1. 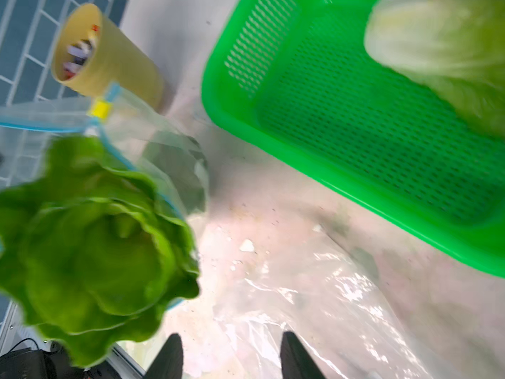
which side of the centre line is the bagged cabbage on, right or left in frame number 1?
left

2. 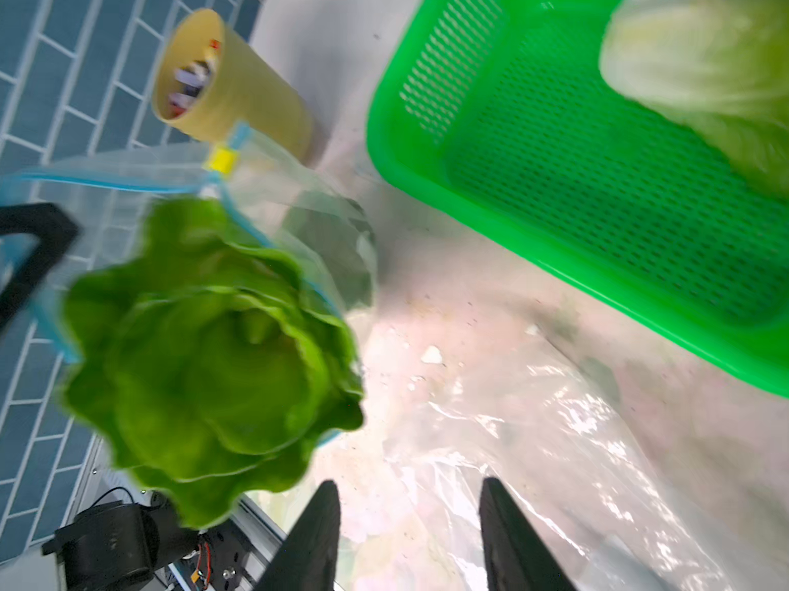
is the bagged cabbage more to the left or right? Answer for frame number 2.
left

